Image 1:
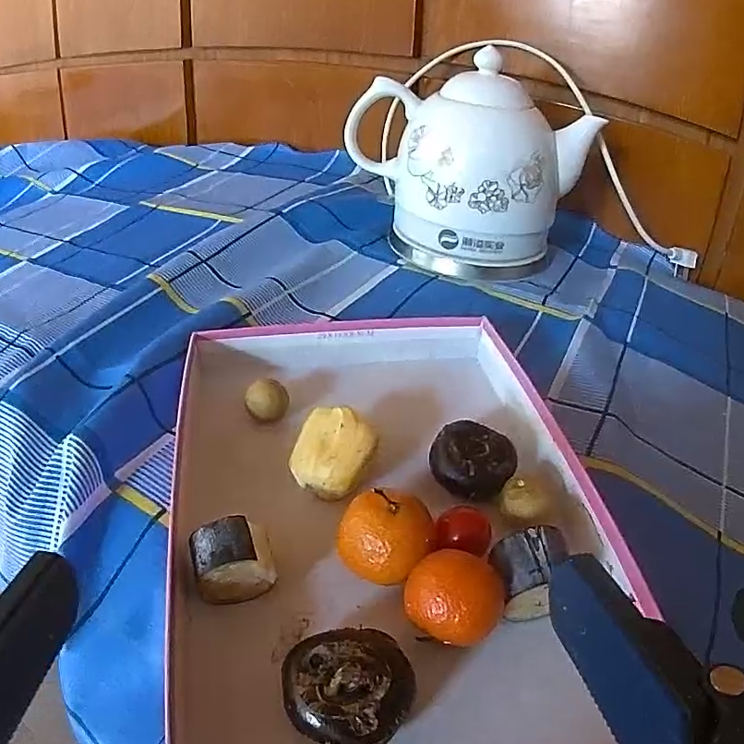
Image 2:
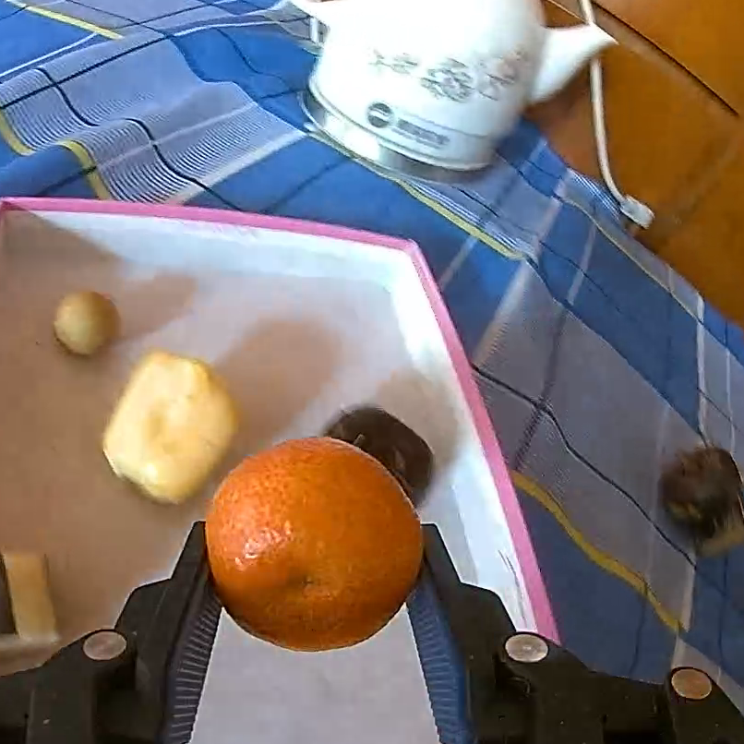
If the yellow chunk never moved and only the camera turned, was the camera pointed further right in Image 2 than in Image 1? yes
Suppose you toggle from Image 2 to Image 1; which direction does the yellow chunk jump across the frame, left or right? right
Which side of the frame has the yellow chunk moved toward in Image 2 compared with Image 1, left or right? left
